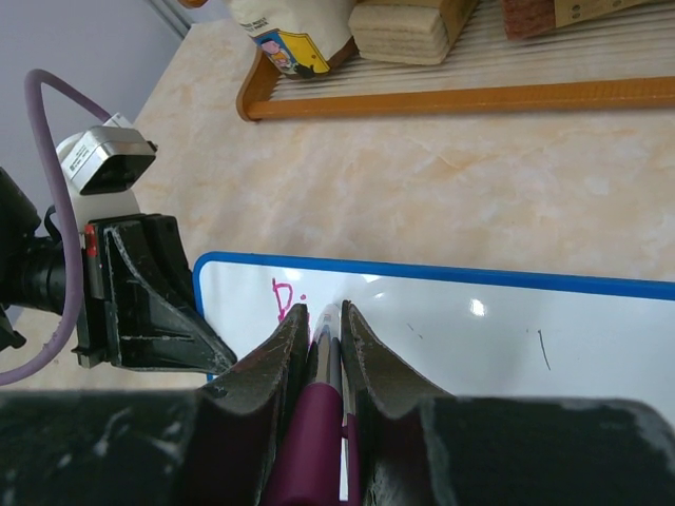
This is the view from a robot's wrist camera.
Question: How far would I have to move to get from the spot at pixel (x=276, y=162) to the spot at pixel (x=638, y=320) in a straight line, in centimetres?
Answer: 40.7 cm

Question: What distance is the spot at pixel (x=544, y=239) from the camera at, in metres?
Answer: 0.317 m

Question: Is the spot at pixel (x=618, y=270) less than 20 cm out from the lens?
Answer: no

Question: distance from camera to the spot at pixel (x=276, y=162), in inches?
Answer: 19.3 in

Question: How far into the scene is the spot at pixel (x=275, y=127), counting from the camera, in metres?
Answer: 0.517 m

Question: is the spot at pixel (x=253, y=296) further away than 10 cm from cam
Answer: yes

